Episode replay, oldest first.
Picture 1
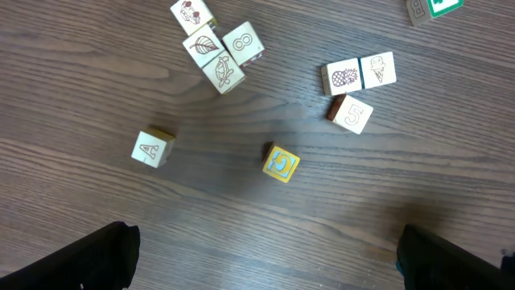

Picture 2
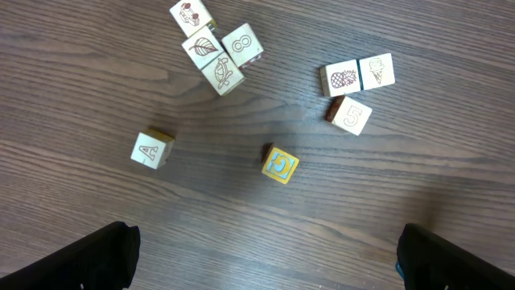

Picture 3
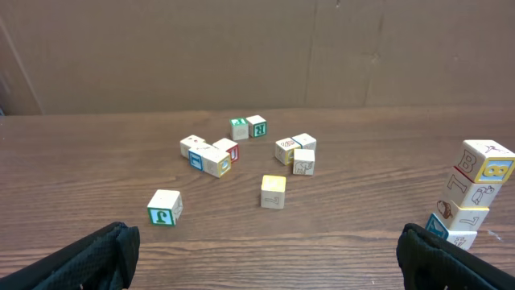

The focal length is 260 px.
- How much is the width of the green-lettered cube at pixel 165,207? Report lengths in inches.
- Around 1.6 inches, I'd say.
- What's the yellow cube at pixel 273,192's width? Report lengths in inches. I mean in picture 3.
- Something like 1.2 inches.
